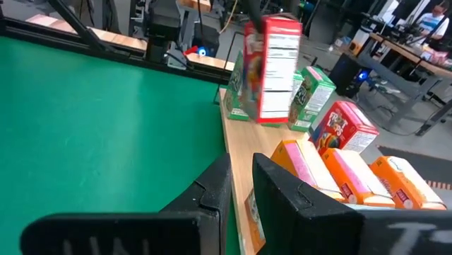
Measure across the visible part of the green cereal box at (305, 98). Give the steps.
Real size ≈ 12.8 cm
Endpoints: (288, 126), (323, 72)
Size in the image = √((323 - 288)² + (126 - 72)²) = 64 px
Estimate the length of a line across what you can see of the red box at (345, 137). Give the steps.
Real size ≈ 8.1 cm
Endpoints: (324, 116), (360, 152)
Size in the image = √((360 - 324)² + (152 - 116)²) = 51 px
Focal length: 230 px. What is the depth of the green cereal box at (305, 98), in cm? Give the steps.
Depth = focal length × real size / size in the image = 230 × 12.8 / 64 = 46.0 cm
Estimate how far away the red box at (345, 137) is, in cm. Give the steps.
Depth = focal length × real size / size in the image = 230 × 8.1 / 51 = 36.5 cm
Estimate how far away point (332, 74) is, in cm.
340.3
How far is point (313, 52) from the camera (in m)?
4.228
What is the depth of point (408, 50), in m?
2.693
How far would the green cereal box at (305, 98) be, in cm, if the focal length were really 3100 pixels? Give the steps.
Depth = focal length × real size / size in the image = 3100 × 12.8 / 64 = 620.0 cm
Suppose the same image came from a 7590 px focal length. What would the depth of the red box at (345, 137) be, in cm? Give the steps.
Depth = focal length × real size / size in the image = 7590 × 8.1 / 51 = 1205.5 cm
